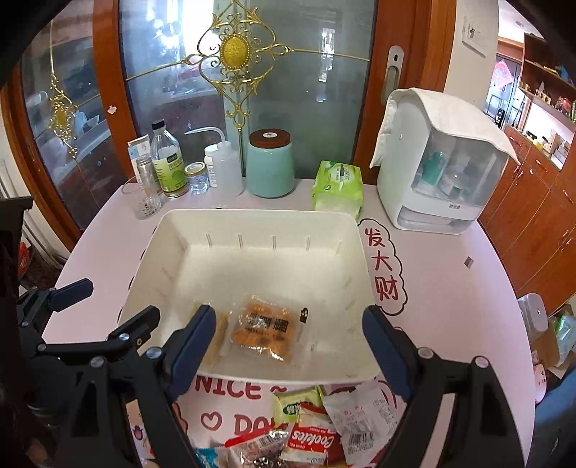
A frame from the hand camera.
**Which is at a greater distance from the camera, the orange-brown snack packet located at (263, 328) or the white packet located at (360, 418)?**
The orange-brown snack packet

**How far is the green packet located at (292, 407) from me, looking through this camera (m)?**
0.218 meters

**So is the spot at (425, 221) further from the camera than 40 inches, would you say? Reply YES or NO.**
NO

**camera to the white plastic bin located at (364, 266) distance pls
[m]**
0.276 meters

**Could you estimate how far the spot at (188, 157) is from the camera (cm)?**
51.0 centimeters

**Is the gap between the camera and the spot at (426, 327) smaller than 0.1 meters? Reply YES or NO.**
NO

